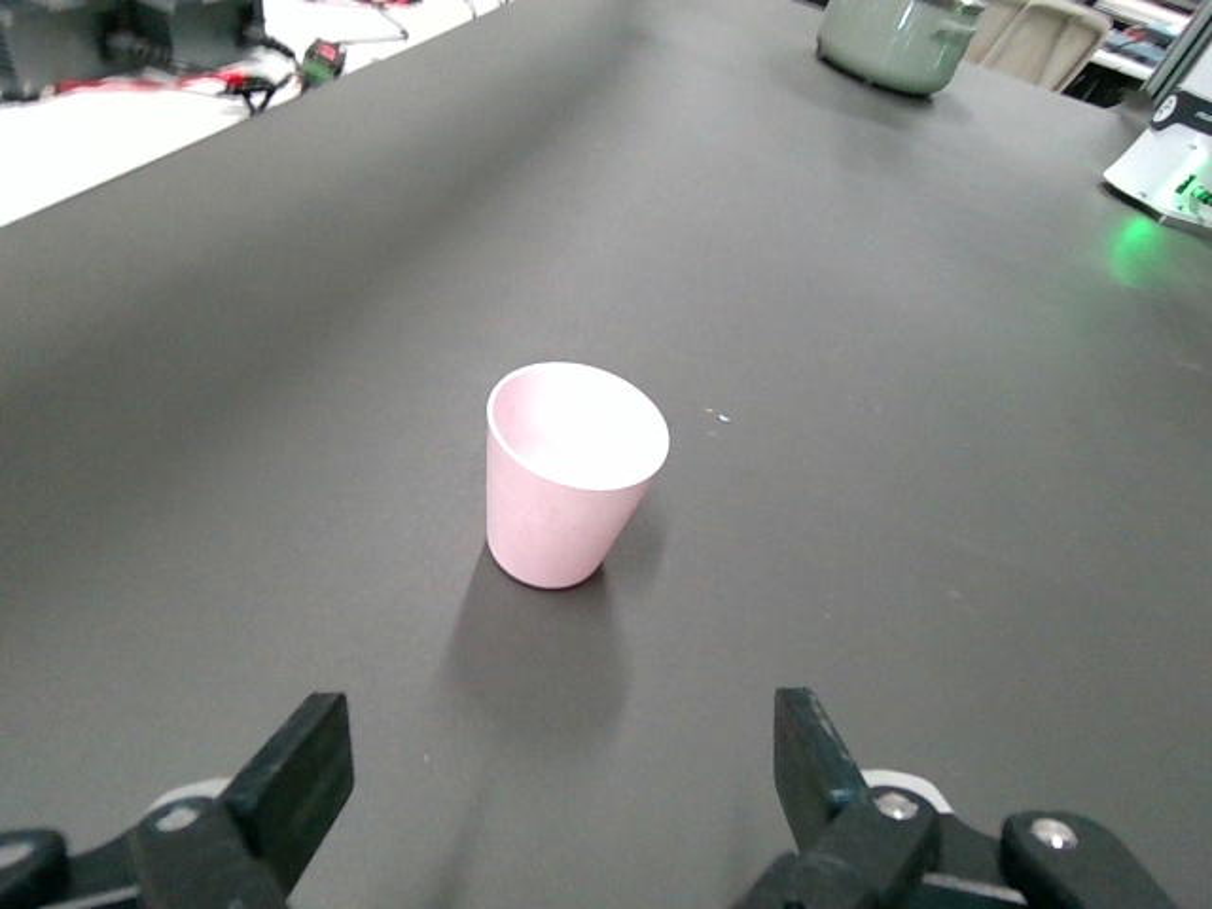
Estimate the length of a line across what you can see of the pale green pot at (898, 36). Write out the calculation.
Actual size ≈ 23.2 cm
Opposite edges: (817, 49), (964, 49)
Size in the image = 964 - 817 = 147 px
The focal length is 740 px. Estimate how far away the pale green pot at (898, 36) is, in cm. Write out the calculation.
Depth = focal length · actual size / size in the image = 740 · 23.2 / 147 = 116.8 cm
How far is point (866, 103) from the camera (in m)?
1.123
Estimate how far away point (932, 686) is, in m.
0.352
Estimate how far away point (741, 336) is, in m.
0.540
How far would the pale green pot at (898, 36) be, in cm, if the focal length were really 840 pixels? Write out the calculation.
Depth = focal length · actual size / size in the image = 840 · 23.2 / 147 = 132.6 cm
